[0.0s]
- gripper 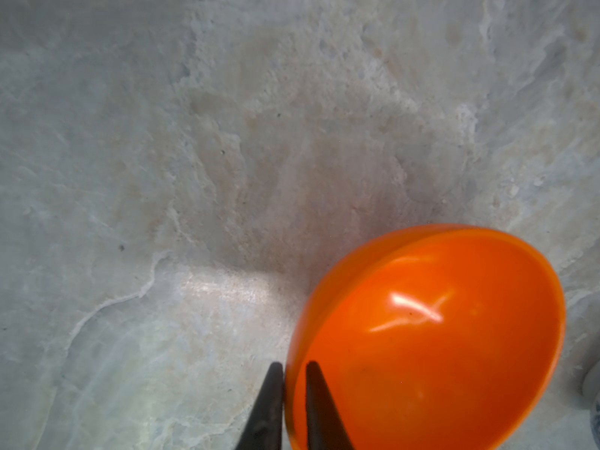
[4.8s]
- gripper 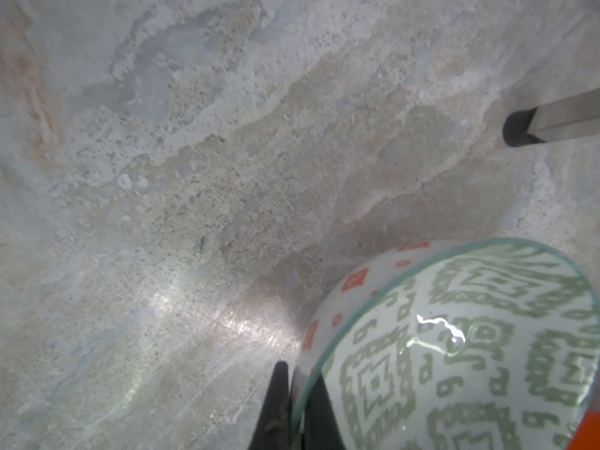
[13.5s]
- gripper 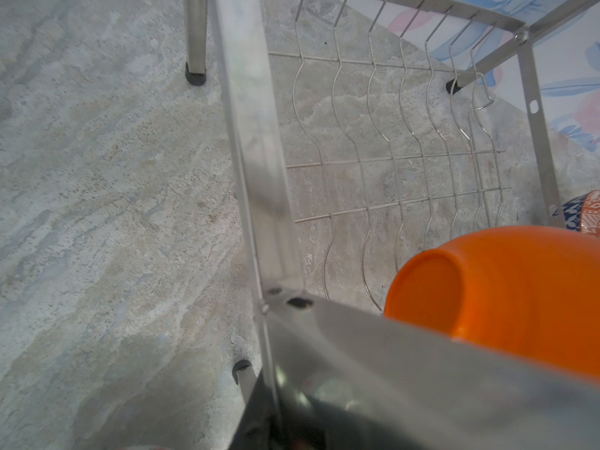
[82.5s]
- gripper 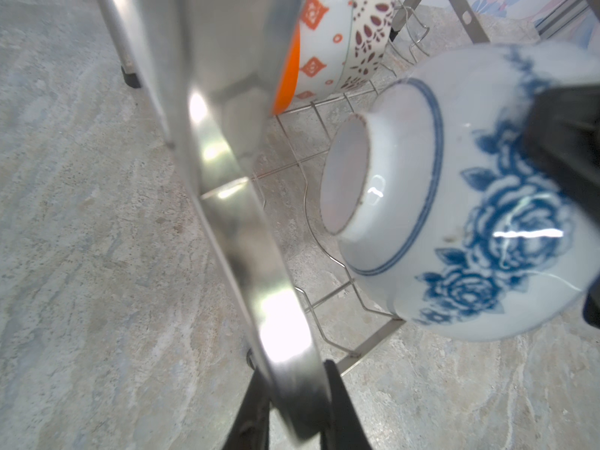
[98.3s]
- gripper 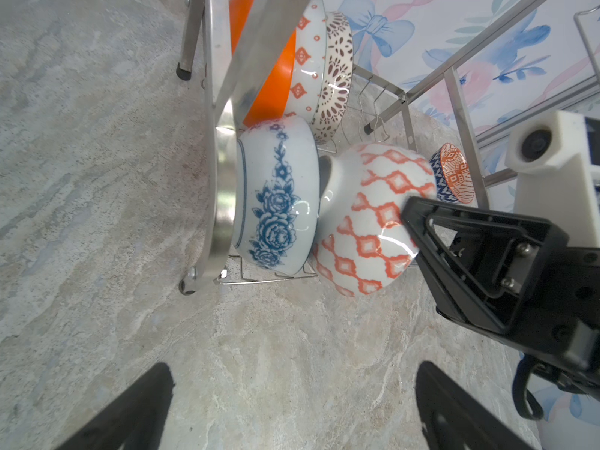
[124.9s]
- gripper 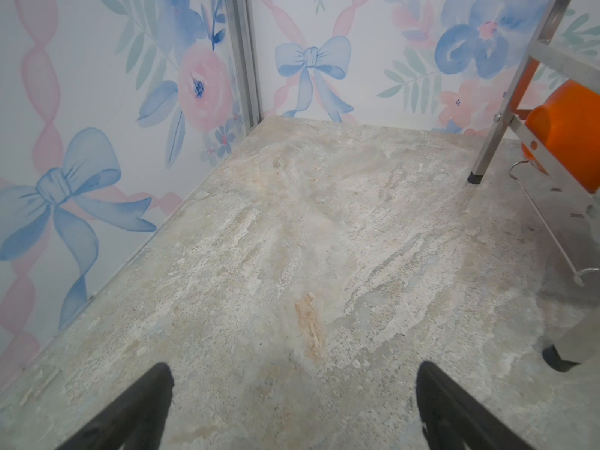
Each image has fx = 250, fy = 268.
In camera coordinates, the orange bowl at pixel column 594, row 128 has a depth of 9 inches.
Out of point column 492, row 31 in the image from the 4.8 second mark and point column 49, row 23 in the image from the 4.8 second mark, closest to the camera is point column 49, row 23 in the image from the 4.8 second mark.
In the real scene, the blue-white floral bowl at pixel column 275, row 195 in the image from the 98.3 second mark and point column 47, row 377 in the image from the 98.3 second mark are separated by 8 inches, point to point.
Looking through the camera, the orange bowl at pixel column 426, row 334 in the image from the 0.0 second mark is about 5 inches away.
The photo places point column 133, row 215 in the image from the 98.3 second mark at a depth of 9 inches.
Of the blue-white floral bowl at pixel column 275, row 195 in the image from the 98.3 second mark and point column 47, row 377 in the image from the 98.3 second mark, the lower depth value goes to the blue-white floral bowl at pixel column 275, row 195 in the image from the 98.3 second mark.
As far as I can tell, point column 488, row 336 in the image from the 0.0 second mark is 5 inches from the camera.
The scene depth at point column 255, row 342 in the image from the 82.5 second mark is 3 inches.
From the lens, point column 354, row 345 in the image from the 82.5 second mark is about 8 inches away.
